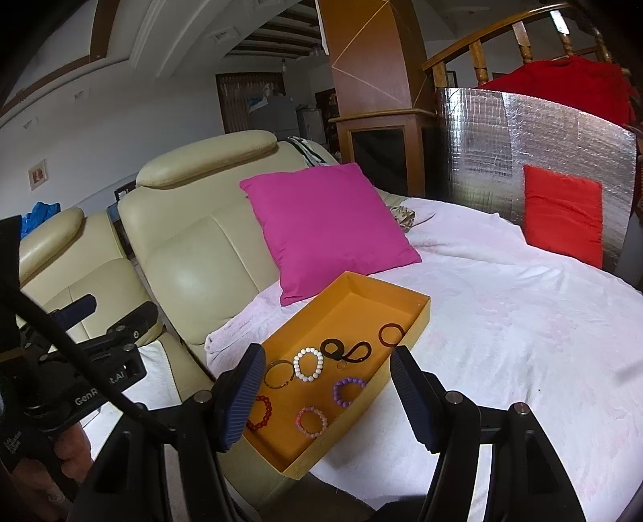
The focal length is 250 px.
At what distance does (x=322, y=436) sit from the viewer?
0.865ft

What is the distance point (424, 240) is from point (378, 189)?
41.3 cm

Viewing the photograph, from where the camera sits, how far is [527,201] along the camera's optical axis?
708 millimetres

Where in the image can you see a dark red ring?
(391, 334)

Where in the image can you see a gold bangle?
(278,374)

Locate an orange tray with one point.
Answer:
(418, 311)

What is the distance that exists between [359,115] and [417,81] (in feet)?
1.047

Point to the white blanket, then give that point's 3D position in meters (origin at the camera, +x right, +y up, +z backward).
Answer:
[523, 329], at (0.393, -0.093, -0.369)

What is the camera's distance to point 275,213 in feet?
1.905

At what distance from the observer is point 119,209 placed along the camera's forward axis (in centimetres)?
54.7

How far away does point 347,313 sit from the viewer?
509 millimetres

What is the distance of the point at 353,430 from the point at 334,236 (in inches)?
16.69

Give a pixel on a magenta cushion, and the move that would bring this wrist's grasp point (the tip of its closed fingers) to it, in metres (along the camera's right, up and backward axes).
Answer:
(330, 225), offset (0.011, 0.177, -0.461)

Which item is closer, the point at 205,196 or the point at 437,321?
the point at 437,321

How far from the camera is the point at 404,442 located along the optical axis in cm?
27.8

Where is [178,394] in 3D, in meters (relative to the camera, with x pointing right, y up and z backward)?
(-0.288, -0.219, -0.387)

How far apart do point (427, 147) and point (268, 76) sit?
473.2cm

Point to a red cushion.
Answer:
[563, 215]

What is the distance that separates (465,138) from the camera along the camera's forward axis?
84.1 cm

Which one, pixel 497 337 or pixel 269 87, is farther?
pixel 269 87

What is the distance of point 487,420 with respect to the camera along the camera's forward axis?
0.072 meters

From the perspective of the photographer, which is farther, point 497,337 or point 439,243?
point 439,243

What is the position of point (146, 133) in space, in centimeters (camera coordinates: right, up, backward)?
(-268.3, 224.8, -247.0)
